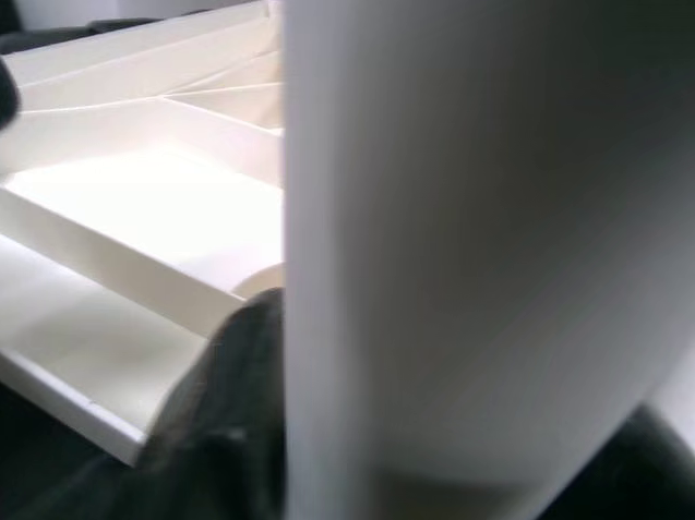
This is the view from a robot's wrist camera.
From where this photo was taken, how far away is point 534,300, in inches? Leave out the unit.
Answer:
2.1
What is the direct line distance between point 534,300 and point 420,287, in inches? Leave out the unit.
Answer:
0.5
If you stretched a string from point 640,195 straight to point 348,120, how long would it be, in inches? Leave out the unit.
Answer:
1.3
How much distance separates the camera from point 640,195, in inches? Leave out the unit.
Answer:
1.9
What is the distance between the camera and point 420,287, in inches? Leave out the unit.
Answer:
2.2
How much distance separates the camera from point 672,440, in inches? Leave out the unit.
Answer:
2.4
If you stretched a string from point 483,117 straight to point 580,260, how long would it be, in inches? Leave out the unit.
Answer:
0.8
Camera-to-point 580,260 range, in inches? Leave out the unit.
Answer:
2.1
